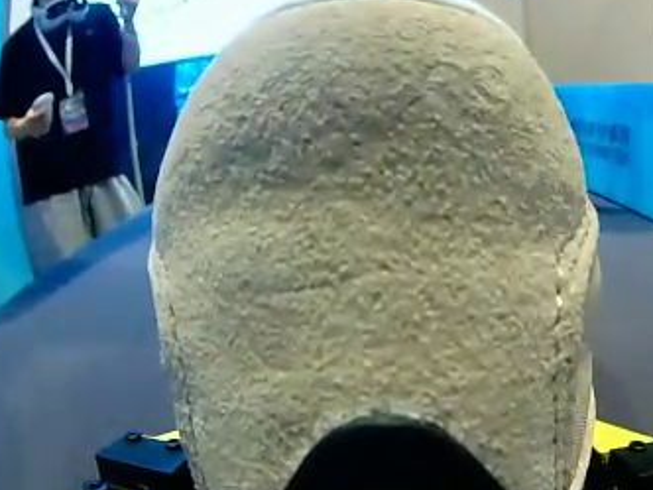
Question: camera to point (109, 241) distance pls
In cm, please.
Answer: 45.7 cm

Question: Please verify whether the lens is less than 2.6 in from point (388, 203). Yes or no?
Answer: yes

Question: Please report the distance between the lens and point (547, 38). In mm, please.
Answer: 1676 mm

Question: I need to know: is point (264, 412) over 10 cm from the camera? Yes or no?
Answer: no

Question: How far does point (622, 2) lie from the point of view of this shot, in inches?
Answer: 59.5 in

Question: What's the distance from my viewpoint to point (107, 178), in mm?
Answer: 1213 mm

